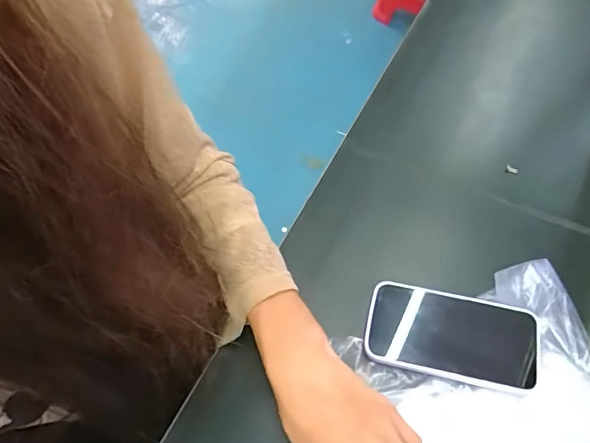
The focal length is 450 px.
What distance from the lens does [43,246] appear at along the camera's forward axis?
0.191 meters

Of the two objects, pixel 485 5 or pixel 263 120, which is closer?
pixel 485 5

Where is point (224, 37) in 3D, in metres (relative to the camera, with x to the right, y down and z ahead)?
(-0.291, -0.766, 1.907)

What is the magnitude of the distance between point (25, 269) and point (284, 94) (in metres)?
1.841

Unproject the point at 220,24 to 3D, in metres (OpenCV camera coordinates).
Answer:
(-0.302, -0.812, 1.888)

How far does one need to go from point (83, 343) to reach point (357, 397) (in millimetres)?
187

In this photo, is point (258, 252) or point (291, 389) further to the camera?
point (258, 252)

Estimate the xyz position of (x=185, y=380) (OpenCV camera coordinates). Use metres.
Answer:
(-0.073, 0.107, 0.311)

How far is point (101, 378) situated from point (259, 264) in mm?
142

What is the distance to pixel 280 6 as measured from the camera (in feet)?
5.889

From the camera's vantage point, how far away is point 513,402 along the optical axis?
0.376 metres

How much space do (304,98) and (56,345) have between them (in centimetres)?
177.5

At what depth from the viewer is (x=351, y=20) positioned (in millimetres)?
1672

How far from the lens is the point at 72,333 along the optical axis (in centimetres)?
23.9

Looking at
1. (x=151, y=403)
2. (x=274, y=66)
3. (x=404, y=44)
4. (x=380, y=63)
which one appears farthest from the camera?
(x=274, y=66)

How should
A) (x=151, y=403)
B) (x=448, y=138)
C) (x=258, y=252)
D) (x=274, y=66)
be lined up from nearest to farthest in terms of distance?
(x=151, y=403), (x=258, y=252), (x=448, y=138), (x=274, y=66)

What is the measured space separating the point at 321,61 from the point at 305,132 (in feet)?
0.997

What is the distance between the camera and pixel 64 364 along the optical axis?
10.02 inches

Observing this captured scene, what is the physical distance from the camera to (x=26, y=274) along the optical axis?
0.199 m

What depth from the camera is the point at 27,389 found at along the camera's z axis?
251 mm

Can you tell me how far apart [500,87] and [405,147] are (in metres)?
0.141

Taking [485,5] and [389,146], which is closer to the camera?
[389,146]

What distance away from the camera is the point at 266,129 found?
6.690 ft
